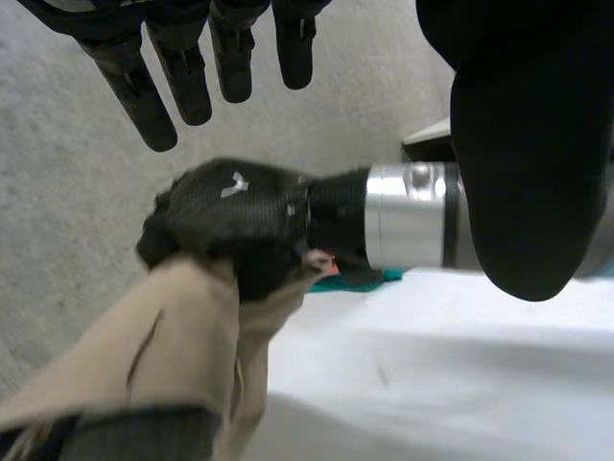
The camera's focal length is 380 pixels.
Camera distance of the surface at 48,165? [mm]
Depth: 634mm.
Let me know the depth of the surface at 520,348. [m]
Approximately 0.429m.
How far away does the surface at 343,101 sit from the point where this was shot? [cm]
About 138.4cm from the camera.
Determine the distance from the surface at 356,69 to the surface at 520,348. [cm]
About 129.3cm.
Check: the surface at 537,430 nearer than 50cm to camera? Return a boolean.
true
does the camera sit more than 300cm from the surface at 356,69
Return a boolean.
false
